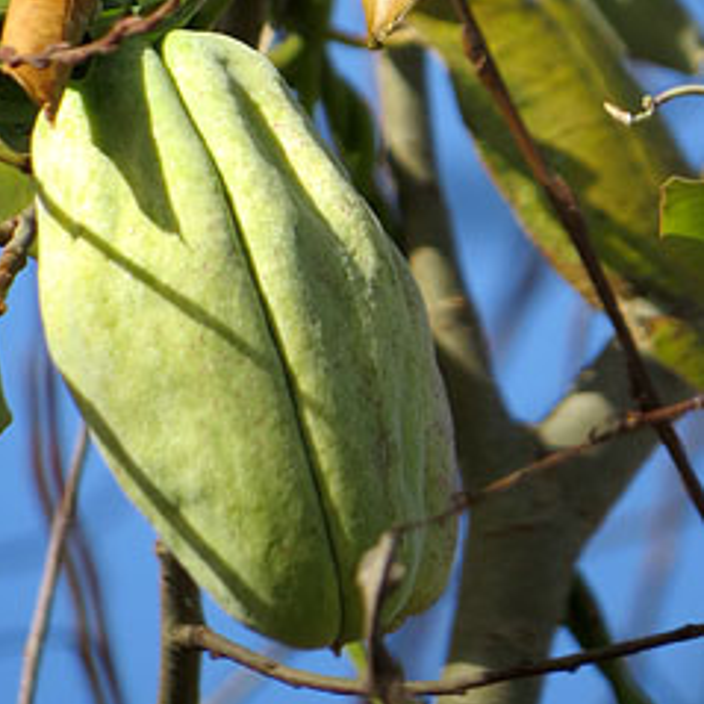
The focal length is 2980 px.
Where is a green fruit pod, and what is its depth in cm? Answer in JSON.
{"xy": [240, 340], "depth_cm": 44.5}
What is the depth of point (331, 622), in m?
0.453
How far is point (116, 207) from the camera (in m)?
0.456
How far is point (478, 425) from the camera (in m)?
0.716
